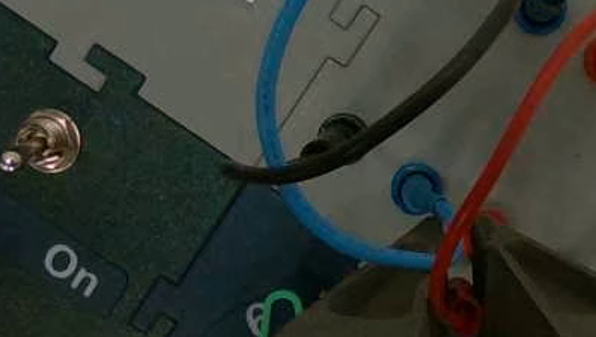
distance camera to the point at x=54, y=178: 7.5 inches
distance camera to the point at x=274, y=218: 7.0 inches
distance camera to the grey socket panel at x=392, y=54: 6.5 inches
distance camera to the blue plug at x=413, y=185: 6.5 inches
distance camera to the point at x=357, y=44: 6.6 inches
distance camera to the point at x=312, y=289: 7.0 inches
